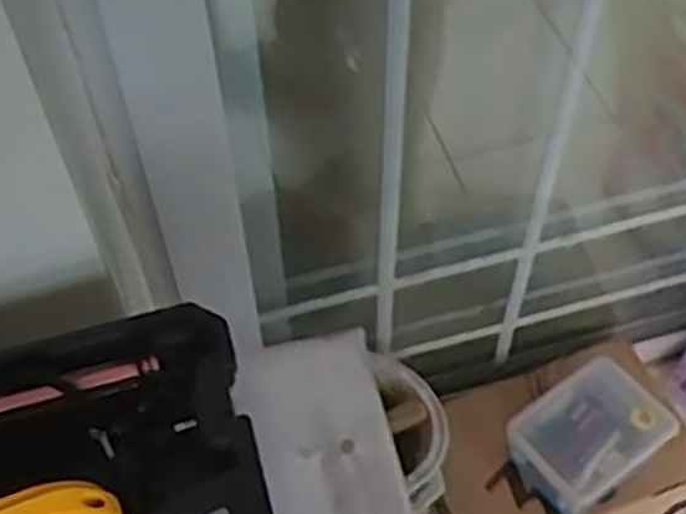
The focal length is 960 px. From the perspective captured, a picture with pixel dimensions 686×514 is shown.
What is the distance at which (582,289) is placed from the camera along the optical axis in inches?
49.57

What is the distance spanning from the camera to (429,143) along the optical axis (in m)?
1.421

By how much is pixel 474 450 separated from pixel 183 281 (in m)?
0.431

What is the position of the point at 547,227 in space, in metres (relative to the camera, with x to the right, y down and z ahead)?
(0.228, -0.033, 1.090)

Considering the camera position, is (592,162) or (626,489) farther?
(592,162)

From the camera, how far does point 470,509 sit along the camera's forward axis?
120.6 centimetres

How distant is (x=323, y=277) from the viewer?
41.72 inches

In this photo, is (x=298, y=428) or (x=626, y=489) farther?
(x=626, y=489)

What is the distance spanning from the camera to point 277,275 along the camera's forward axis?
4.035 feet

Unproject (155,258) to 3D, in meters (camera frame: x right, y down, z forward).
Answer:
(-0.168, 0.002, 0.859)

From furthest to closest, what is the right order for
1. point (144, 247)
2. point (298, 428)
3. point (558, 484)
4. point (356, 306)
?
point (558, 484)
point (356, 306)
point (144, 247)
point (298, 428)

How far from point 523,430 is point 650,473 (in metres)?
0.156

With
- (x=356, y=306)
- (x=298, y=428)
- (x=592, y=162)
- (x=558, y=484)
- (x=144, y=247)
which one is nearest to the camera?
(x=298, y=428)

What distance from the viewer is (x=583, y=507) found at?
1.164 metres

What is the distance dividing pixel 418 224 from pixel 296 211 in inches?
14.80

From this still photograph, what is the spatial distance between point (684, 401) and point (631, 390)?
23.3 cm

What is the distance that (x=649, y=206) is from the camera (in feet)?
3.781

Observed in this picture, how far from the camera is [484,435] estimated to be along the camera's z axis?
4.089ft

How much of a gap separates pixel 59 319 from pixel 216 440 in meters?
0.148

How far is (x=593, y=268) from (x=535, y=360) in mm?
165

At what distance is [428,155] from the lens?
4.665ft

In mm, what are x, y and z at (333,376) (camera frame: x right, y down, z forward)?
(-5, 60, 482)

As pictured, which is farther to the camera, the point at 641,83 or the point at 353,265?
the point at 641,83
